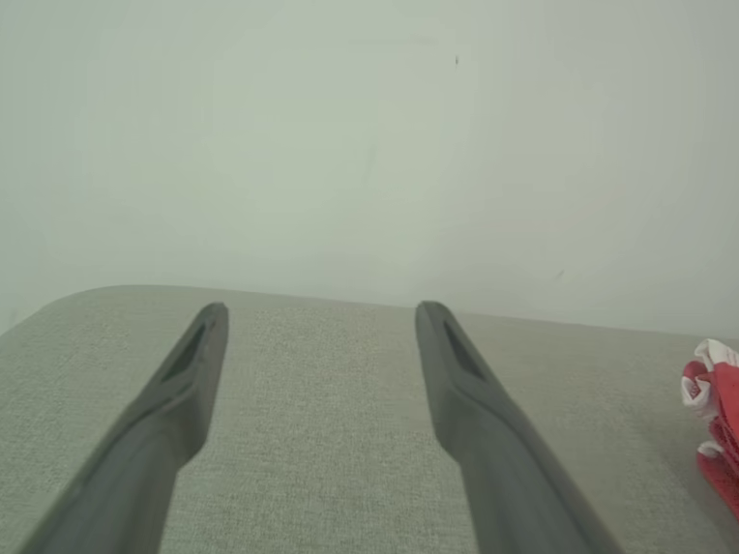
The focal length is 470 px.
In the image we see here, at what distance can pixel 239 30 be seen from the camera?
53.9 centimetres

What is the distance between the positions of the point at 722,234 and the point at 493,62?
1.219 feet

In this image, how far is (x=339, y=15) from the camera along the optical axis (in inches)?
21.14

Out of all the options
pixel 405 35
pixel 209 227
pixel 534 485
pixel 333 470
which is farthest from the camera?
pixel 209 227

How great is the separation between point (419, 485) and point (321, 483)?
55 millimetres

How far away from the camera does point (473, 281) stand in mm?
654

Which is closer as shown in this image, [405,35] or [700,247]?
[405,35]

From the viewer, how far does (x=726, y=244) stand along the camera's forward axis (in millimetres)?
644

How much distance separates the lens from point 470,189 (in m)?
0.609

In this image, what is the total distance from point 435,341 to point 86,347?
14.20 inches

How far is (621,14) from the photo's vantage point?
545 millimetres

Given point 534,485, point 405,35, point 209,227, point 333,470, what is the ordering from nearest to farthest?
1. point 534,485
2. point 333,470
3. point 405,35
4. point 209,227

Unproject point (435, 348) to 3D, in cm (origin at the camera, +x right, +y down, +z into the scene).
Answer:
(1.3, 1.5, 9.8)

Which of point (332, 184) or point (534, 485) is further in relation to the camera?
point (332, 184)

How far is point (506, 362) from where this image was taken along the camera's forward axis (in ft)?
1.298

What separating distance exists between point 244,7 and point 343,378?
1.446 feet

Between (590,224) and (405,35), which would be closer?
(405,35)

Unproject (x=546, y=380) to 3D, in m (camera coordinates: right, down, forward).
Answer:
(0.136, 0.080, 0.373)

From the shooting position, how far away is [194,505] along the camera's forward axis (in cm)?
23.1

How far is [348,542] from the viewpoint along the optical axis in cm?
22.5

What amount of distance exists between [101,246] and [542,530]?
2.259 feet

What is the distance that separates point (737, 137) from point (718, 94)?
6.1cm

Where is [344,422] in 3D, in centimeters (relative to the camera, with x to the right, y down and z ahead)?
(-1.6, 9.4, 29.9)
